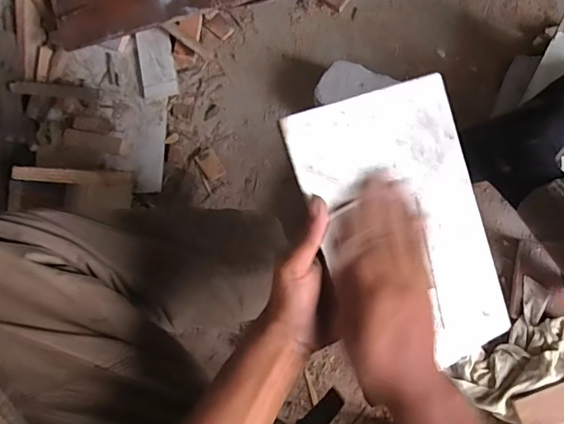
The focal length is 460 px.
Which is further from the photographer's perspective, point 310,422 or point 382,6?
point 382,6

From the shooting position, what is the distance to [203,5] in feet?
2.55

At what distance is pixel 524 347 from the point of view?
2.178ft

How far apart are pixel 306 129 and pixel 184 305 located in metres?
0.29

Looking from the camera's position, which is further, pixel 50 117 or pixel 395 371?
pixel 50 117

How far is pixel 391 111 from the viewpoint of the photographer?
1.217ft

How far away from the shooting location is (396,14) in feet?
2.52

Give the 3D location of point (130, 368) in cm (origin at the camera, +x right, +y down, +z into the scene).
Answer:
(-12.5, 13.1, 43.4)

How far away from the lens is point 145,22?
794 mm

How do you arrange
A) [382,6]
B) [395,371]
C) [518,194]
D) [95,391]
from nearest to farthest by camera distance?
[395,371] → [95,391] → [518,194] → [382,6]

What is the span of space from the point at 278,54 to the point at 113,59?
291 mm

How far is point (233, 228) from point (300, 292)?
28.3cm

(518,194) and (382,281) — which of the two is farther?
(518,194)

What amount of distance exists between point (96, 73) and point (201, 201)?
30.2cm

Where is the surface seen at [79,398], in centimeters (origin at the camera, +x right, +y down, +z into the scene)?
(-16.2, 15.2, 43.1)

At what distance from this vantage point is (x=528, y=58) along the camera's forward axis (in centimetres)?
67.4

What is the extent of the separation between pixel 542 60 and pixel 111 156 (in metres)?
0.71

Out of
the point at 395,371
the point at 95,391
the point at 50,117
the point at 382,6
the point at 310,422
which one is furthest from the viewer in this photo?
the point at 50,117

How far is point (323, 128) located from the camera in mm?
361

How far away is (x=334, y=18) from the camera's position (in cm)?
79.3

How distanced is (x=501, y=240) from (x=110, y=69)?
73.1 centimetres

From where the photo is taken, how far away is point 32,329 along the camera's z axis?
45.2 centimetres

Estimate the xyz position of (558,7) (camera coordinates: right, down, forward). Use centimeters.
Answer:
(49.2, -36.5, 72.5)
